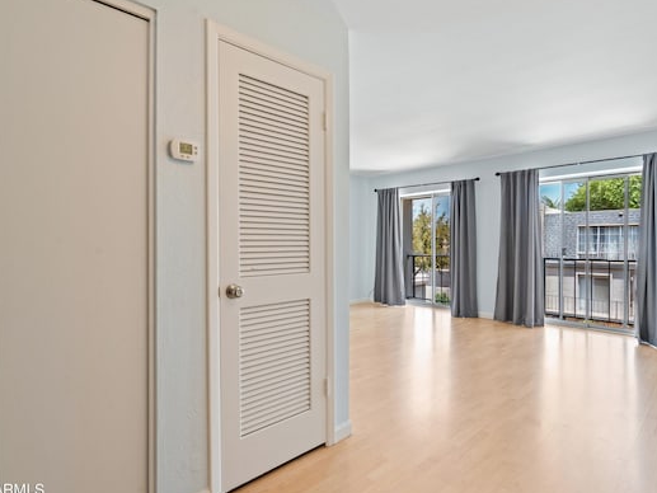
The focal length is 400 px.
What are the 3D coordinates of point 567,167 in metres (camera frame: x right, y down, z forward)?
(3.13, -1.04, 5.01)

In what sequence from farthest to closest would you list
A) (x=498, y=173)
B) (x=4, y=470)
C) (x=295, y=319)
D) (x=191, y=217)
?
(x=498, y=173), (x=295, y=319), (x=191, y=217), (x=4, y=470)

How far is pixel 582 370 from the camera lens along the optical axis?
136 inches

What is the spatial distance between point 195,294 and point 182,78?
90 centimetres

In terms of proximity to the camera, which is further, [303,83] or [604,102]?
[604,102]

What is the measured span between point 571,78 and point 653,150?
7.21 ft

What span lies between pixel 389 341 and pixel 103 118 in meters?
3.89

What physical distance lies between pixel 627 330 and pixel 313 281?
4.62 m

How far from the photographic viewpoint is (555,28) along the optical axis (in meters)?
2.31

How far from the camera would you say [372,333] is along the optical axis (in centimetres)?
515

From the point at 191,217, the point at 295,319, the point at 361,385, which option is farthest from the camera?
the point at 361,385

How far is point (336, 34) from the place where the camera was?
2346 mm

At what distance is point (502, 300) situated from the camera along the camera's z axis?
18.4 feet

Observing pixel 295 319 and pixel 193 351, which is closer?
pixel 193 351

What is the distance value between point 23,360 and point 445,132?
436 cm

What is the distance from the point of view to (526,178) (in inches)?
210

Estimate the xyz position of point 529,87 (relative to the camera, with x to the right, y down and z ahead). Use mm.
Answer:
(1660, -1316, 3176)

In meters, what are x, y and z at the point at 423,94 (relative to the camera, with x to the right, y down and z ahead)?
(0.84, -1.33, 3.46)

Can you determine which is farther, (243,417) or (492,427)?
(492,427)

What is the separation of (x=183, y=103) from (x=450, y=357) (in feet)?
11.1

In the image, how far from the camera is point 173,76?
168 centimetres

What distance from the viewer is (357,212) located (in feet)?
25.5

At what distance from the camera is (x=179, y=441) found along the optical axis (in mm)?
1695
